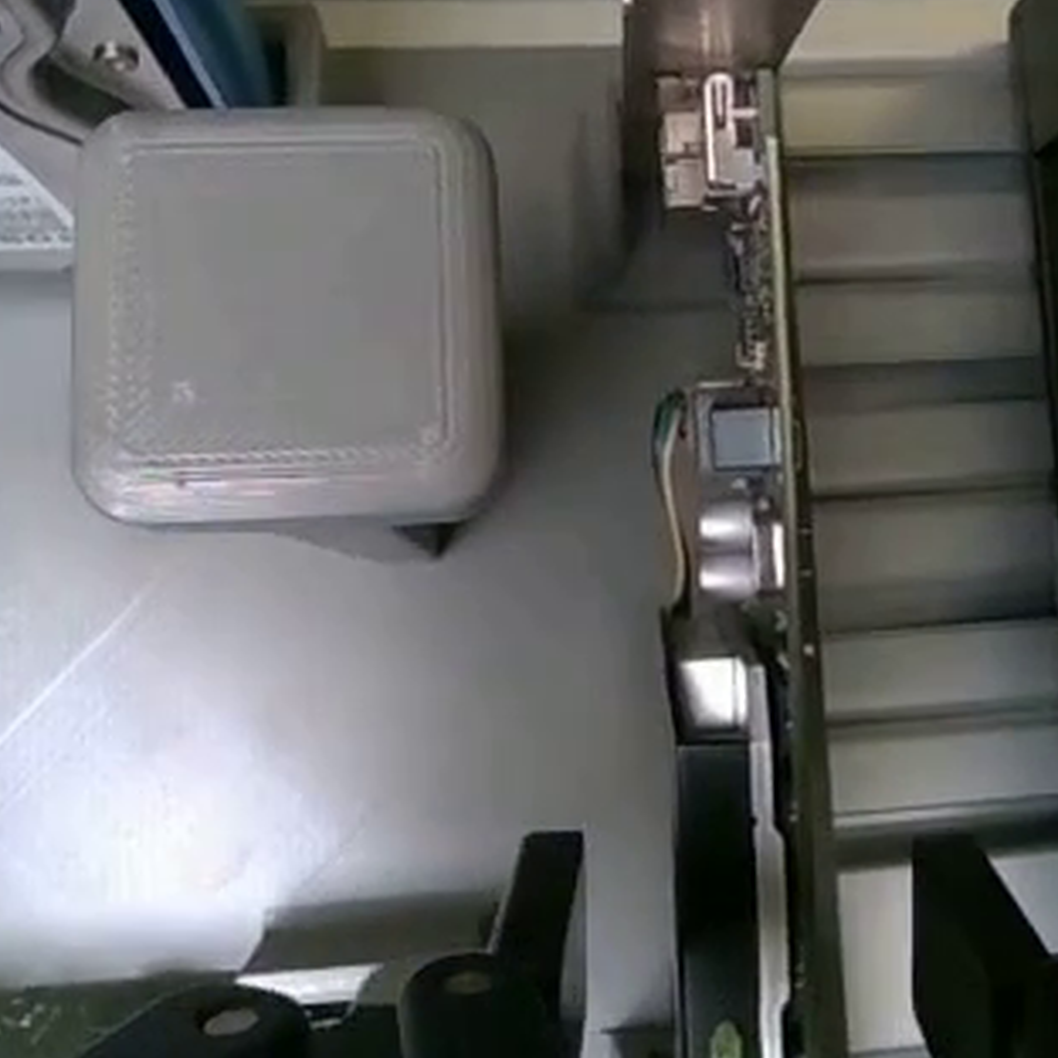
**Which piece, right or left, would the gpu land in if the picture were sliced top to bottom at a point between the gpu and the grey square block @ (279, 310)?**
right

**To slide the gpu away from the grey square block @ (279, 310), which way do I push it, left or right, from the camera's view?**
right

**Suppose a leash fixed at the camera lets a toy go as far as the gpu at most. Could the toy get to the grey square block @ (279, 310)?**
yes

